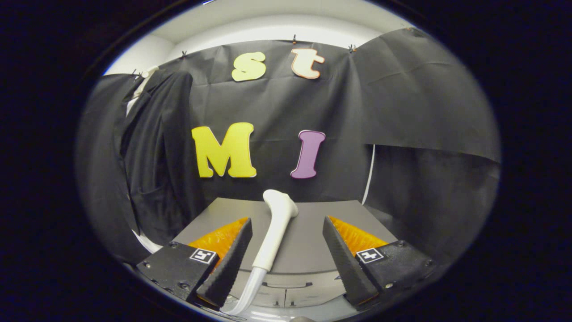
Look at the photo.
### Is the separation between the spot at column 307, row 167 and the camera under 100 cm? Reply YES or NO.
YES.

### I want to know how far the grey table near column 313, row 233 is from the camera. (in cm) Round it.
33 cm.

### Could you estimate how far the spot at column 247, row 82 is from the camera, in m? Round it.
0.62 m.

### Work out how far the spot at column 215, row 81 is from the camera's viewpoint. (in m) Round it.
0.59 m.

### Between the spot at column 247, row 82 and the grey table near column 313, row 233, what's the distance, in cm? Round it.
80 cm.

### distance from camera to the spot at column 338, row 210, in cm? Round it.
44 cm.

